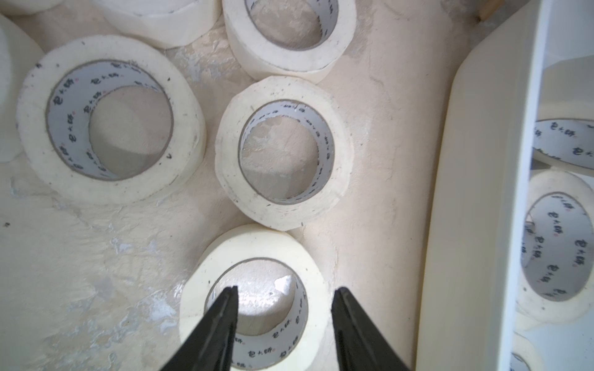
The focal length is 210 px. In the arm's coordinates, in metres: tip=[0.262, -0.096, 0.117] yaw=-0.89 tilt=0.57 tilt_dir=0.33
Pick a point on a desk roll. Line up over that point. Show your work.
Desk roll: at (257, 244)
Spot straight below the gripper: (269, 255)
Error right in the image ≈ -0.009 m
Error up in the image ≈ 0.009 m
Image right, in the arm's axes = (cos(yaw), sin(yaw)) = (cos(-0.89), sin(-0.89)) = (0.629, -0.777)
Image up, in the arm's axes = (-sin(yaw), cos(yaw)) = (0.777, 0.629)
Move = error right × image right + error up × image up = -0.009 × (0.629, -0.777) + 0.009 × (0.777, 0.629) = (0.001, 0.013) m
Target = tip + move = (0.262, -0.096) + (0.001, 0.013) = (0.263, -0.083) m
Distance to move = √(0.001² + 0.013²) = 0.013 m
Already lined up (within 0.02 m)? 0.013 < 0.02, so yes
